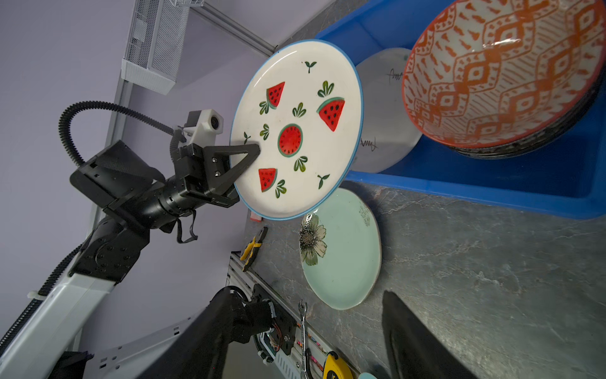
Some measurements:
Would cropping away the right half of the photo leave the part of the orange-and-white patterned bowl seen at 506,61 in it? No
To remove the part of the orange-and-white patterned bowl seen at 506,61 from the shot by discarding one half, left or right, which half goes? Right
